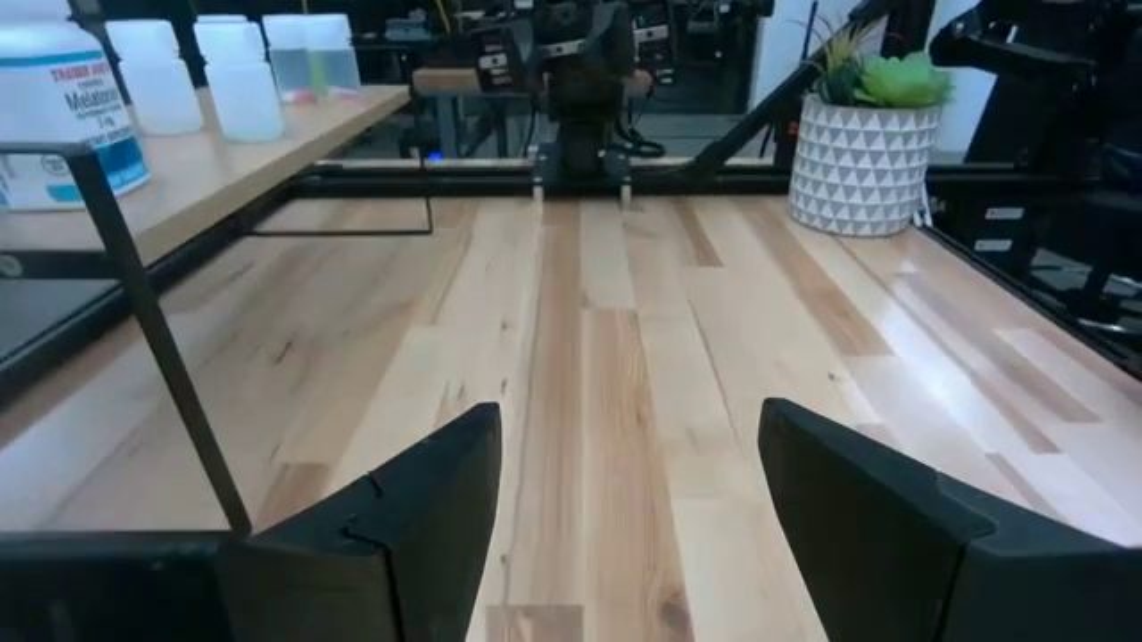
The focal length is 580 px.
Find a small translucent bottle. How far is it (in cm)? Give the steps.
Pixel: (327, 25)
Endpoints: (311, 60), (354, 51)
Span in the image = sqrt((354 - 311)^2 + (60 - 51)^2) = 44 px
True span: about 3.4 cm
Distance from the camera = focal length * true span / span in the image = 580 * 3.4 / 44 = 44.8 cm
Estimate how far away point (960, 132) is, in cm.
285.4
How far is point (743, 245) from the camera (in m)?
0.581
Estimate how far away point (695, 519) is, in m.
0.277
